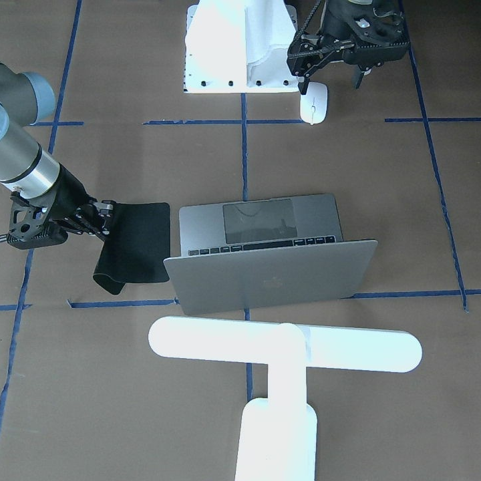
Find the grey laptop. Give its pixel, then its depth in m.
(264, 255), 0.653 m
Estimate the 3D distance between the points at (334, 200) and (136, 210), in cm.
38.8
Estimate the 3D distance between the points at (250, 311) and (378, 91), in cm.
59.4
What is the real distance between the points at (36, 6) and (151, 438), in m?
1.038
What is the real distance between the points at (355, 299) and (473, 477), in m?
0.336
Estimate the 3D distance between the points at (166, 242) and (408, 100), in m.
0.623
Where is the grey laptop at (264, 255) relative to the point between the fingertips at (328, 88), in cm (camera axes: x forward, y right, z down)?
-8.5, -9.9, 26.5
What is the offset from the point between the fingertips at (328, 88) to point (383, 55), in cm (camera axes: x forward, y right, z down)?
-16.4, 5.0, 1.4
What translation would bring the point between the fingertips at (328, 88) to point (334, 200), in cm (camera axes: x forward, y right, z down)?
18.8, 3.2, 16.1
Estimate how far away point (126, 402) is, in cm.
75.6
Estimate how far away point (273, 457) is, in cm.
41.6
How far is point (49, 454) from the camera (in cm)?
72.1
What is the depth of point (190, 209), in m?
0.898
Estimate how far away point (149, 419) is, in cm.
74.8
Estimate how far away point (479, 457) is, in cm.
73.5
